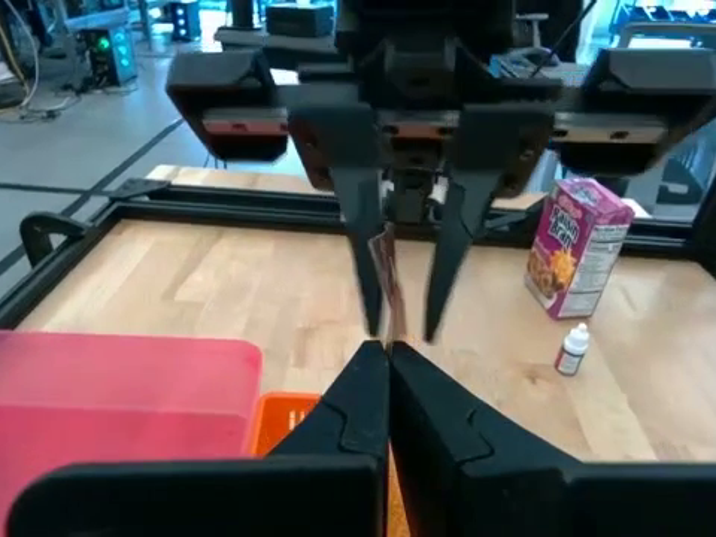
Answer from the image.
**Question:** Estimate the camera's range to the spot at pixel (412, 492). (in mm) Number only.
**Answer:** 82

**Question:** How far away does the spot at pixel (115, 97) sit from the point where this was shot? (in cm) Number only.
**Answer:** 389.6

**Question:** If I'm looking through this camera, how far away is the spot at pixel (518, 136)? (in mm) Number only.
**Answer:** 165

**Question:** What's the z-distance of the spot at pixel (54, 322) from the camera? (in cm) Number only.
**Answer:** 42.8

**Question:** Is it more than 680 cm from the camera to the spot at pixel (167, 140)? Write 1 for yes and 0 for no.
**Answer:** 0

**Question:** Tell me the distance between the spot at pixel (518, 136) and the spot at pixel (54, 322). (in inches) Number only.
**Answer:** 17.1

